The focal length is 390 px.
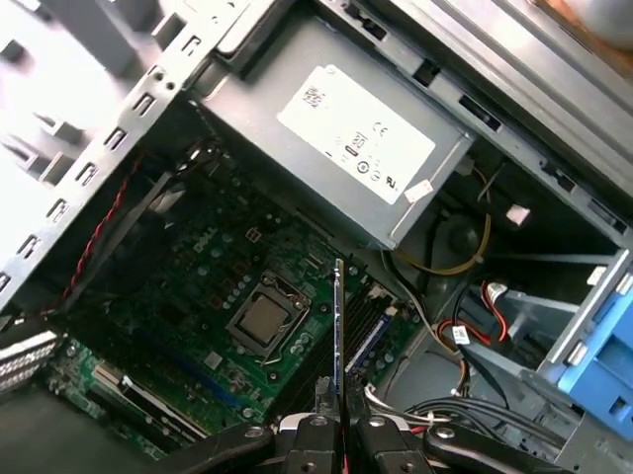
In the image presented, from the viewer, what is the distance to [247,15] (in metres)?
0.198

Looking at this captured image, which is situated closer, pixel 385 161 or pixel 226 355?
pixel 385 161

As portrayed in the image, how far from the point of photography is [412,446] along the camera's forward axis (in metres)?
0.110

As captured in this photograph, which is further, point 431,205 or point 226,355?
point 431,205

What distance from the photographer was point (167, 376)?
11.95 inches

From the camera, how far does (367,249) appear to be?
0.369m

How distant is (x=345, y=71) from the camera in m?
0.214

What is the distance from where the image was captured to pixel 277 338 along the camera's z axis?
0.346m

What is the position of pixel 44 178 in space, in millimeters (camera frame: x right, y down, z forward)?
(-217, -51, 310)

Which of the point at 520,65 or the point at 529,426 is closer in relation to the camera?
the point at 529,426

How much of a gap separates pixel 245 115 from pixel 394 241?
10.5 cm

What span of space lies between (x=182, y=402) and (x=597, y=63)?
19.57 inches

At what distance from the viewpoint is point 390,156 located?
0.215m

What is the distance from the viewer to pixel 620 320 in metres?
0.212

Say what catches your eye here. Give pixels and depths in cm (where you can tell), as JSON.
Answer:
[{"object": "power supply", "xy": [355, 138], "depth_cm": 21.4}, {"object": "ram", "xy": [339, 327]}, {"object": "processor socket", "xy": [265, 321], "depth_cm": 34.5}]

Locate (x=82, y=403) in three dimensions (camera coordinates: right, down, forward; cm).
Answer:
(-20.1, 14.0, 33.6)

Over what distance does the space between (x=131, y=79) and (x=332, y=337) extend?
0.294 m

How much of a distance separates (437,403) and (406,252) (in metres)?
0.134
